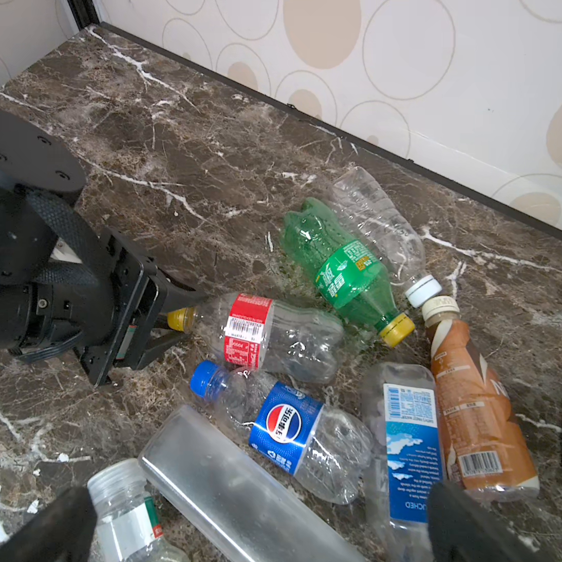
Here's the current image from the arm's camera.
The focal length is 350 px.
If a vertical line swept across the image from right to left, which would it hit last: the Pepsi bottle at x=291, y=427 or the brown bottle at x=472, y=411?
The Pepsi bottle.
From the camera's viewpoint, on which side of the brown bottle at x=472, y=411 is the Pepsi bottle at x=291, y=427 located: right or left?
Left.
